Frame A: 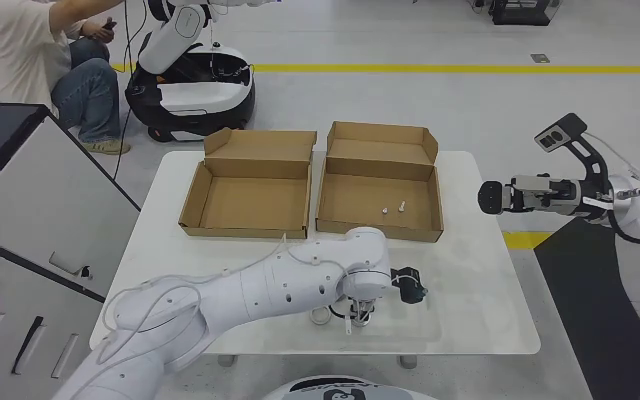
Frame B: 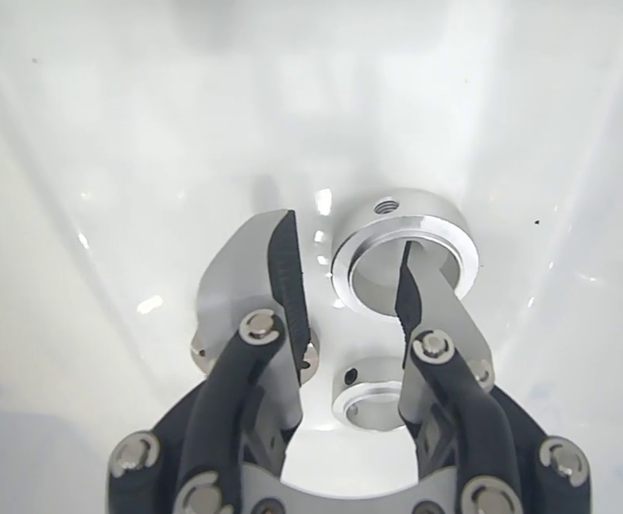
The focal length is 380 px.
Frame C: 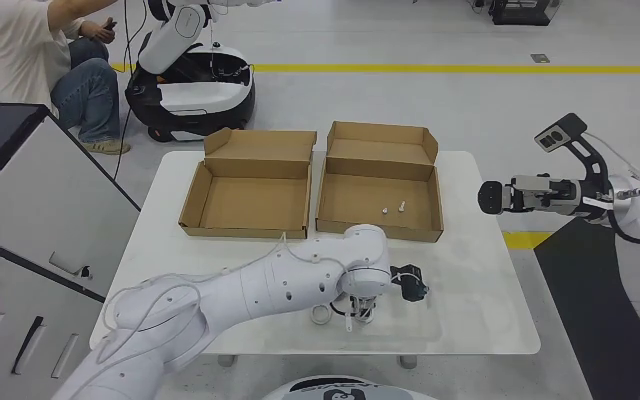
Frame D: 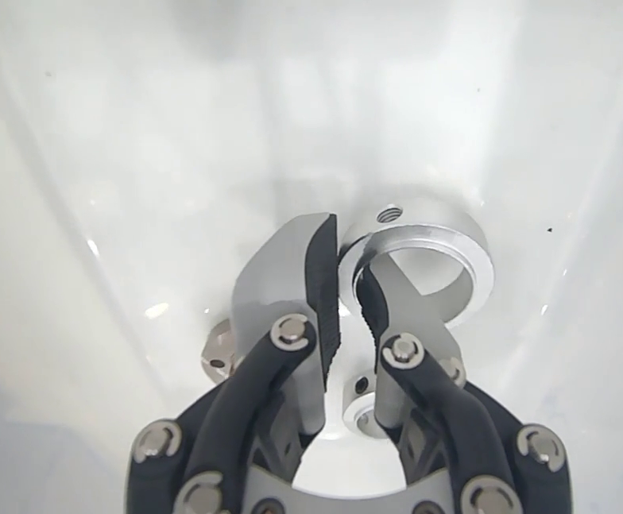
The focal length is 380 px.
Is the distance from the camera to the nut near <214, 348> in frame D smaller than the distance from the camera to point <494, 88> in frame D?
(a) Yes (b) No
b
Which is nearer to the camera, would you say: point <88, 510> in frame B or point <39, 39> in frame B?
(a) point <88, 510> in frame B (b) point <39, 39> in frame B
b
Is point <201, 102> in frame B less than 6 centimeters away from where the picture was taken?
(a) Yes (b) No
b
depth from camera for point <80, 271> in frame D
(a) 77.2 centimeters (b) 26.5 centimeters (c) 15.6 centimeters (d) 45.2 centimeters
c
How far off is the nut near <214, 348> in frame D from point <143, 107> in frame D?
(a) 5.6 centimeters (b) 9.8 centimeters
b
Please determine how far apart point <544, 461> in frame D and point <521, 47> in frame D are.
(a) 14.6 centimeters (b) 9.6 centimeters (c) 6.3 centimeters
b
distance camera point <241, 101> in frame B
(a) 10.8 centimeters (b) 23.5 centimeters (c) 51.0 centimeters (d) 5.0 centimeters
a
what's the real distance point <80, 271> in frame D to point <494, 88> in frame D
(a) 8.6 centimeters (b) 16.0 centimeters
b
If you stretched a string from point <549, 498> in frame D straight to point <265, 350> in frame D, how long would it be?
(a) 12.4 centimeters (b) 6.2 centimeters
b
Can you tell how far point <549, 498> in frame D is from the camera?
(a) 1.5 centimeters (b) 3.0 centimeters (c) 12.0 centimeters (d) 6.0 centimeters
d
